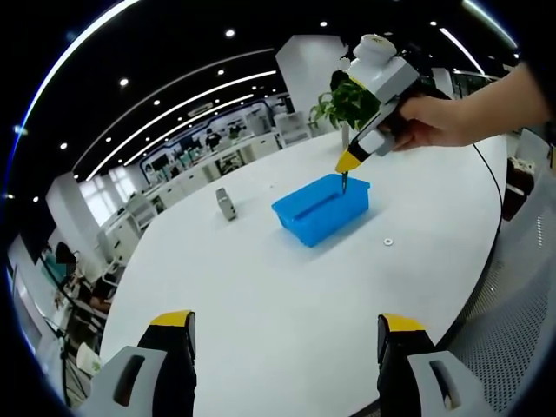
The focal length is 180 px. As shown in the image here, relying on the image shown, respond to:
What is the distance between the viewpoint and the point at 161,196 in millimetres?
2233

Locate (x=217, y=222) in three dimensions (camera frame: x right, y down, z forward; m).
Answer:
(-0.210, -0.007, 0.521)

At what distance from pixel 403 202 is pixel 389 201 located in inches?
1.24

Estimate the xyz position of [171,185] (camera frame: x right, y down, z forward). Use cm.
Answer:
(-170.5, -58.3, 225.3)

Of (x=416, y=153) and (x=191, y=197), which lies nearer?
(x=416, y=153)

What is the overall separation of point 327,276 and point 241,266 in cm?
16.3

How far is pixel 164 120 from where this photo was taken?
148.06 inches

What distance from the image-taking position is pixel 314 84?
7.939 feet

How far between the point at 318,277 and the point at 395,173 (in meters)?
0.38

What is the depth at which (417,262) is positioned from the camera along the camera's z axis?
0.687 ft

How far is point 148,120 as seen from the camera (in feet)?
9.89

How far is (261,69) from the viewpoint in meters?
3.35

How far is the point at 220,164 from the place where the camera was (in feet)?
15.66

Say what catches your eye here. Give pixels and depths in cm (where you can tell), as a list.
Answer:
- wide white counter [261, 287]: 27.4 cm
- blue container [321, 208]

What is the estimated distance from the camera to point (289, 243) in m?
0.34

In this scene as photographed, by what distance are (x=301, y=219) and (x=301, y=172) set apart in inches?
11.94

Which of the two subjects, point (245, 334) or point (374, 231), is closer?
point (245, 334)

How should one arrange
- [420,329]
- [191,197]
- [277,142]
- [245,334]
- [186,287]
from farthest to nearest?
1. [277,142]
2. [191,197]
3. [186,287]
4. [245,334]
5. [420,329]
